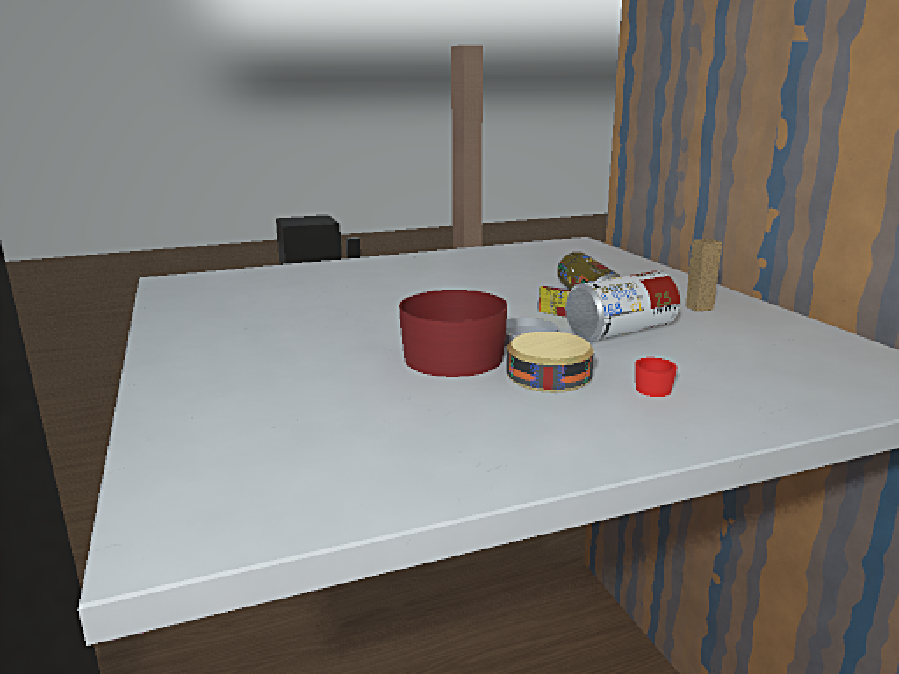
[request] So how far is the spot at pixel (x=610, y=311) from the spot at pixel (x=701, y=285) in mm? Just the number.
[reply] 190
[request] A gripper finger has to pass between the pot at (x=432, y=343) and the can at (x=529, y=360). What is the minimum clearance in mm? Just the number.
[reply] 12
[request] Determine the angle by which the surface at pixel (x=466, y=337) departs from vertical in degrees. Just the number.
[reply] 3
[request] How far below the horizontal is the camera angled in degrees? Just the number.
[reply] 20
